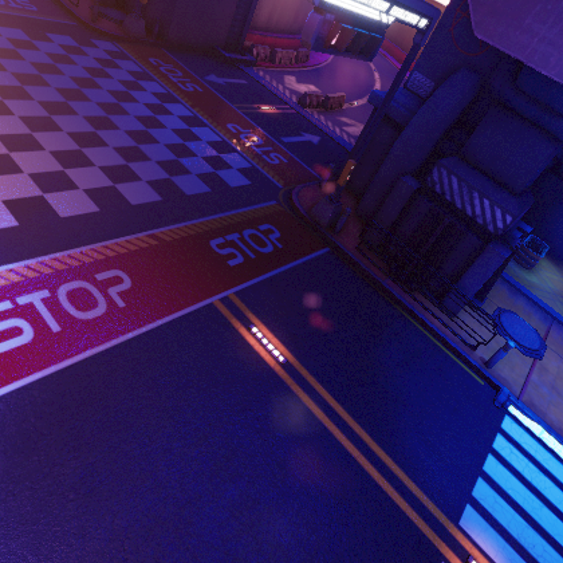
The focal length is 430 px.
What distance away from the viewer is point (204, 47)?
2346 cm

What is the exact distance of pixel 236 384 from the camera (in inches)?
361

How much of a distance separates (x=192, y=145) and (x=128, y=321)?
27.7ft

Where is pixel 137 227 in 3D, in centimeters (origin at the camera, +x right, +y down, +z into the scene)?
(-366, -146, 1138)

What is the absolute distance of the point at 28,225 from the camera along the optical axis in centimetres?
1012

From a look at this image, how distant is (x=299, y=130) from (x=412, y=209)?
948 centimetres

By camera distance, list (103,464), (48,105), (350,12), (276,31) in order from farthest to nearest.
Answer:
(276,31)
(48,105)
(350,12)
(103,464)

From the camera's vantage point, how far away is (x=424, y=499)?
8.85 m

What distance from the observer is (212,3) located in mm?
21759

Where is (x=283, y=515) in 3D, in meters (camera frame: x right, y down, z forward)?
(0.08, 3.88, 7.71)

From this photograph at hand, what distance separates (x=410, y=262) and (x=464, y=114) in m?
5.55

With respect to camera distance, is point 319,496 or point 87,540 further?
point 319,496

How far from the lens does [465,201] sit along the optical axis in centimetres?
1259

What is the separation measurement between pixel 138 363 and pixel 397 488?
5619 millimetres

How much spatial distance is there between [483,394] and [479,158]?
6.82 metres

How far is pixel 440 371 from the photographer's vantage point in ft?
38.5

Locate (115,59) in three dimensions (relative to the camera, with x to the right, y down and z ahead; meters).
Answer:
(-7.06, -9.61, 18.28)

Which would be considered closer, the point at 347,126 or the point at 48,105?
the point at 48,105

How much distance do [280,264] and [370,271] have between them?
122 inches

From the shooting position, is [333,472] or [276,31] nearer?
[333,472]

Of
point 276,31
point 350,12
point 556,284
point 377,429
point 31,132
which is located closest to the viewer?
point 350,12

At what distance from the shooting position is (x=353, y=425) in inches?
373

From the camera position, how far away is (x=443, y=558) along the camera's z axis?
8.15 metres
